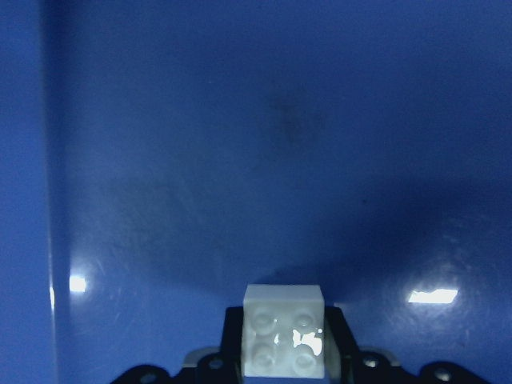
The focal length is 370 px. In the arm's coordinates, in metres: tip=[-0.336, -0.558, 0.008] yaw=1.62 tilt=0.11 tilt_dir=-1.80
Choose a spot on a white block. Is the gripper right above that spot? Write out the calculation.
White block: at (285, 328)
Going straight down, the gripper lands at: (286, 326)
Offset right in the picture ≈ 0.000 m
Offset up in the picture ≈ 0.006 m
Picture right, in the arm's axes = (cos(yaw), sin(yaw)) = (cos(1.62), sin(1.62)) = (-0.049, 0.999)
Picture up, in the arm's axes = (-sin(yaw), cos(yaw)) = (-0.999, -0.049)
Move = offset right · picture right + offset up · picture up = 0.000 · (-0.049, 0.999) + 0.006 · (-0.999, -0.049) = (-0.006, 0.000) m
Target = tip + move = (-0.336, -0.558) + (-0.006, 0.000) = (-0.342, -0.558) m
Distance to move = √((-0.006)² + 0.000²) = 0.006 m
Lined up (within 0.02 m)? 0.006 < 0.02, so yes
